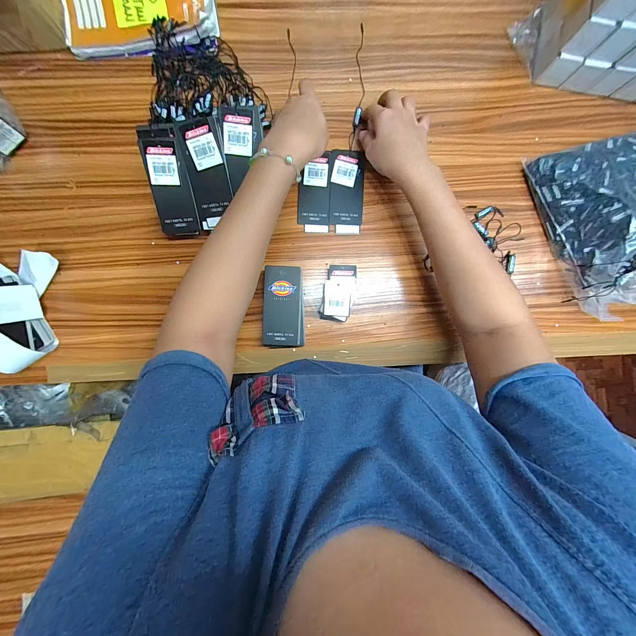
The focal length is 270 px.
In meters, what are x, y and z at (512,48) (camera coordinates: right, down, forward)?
(0.288, -0.399, 0.404)

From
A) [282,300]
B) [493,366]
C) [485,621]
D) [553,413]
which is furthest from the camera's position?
[282,300]

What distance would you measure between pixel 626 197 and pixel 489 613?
495 mm

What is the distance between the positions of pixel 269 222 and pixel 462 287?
9.04 inches

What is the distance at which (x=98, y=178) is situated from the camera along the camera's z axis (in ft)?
1.319

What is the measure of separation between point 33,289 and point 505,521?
1.889 feet

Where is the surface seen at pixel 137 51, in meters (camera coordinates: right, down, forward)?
(-0.260, -0.384, 0.393)

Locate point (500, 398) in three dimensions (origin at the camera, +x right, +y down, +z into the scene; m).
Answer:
(0.164, 0.072, 0.245)

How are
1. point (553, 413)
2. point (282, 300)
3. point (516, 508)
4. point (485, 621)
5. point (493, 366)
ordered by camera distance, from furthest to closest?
1. point (282, 300)
2. point (493, 366)
3. point (553, 413)
4. point (516, 508)
5. point (485, 621)

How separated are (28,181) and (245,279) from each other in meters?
0.391

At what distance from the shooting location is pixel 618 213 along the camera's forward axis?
14.44 inches

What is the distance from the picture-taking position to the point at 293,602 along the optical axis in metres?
0.125

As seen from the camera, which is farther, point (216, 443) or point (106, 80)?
point (106, 80)

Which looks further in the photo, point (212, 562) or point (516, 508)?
point (516, 508)

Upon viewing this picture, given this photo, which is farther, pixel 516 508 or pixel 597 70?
pixel 597 70

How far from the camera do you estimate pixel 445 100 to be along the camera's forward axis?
404mm

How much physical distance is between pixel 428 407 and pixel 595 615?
0.130 meters

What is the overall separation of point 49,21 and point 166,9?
147mm

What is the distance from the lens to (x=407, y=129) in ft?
1.081

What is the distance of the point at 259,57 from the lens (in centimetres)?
40.3

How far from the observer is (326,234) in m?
0.405

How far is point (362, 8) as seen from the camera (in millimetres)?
400

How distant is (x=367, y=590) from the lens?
133 mm
